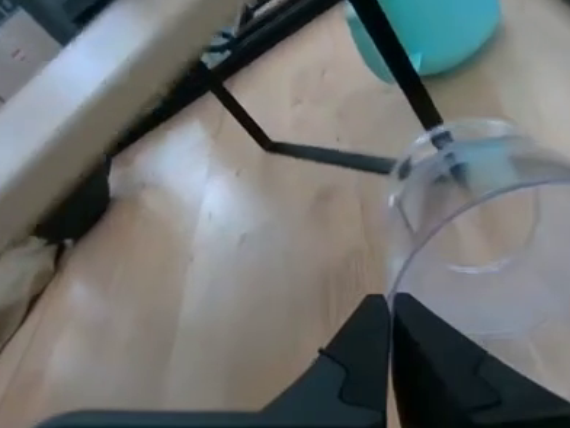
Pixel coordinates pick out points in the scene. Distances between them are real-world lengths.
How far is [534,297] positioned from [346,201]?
148 mm

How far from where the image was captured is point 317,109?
15.72 inches

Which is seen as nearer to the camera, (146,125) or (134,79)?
(134,79)

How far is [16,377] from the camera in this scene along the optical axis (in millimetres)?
413

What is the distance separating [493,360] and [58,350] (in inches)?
15.91

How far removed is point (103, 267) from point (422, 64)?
0.333 metres

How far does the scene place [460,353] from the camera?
71mm

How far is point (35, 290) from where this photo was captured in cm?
49.5

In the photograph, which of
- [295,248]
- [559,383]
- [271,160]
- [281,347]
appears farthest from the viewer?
[271,160]

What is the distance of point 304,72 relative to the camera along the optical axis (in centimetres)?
47.0

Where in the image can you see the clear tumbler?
[557, 265]

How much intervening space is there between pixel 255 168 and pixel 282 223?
0.310 ft

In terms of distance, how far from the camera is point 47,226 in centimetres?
51.4

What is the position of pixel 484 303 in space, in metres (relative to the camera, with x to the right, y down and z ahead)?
(0.072, 0.032, 0.161)

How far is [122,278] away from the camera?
1.360 feet

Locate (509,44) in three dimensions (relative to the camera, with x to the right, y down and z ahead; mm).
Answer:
(145, -110, 292)

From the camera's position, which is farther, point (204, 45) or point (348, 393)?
point (204, 45)

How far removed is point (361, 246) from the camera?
0.258m
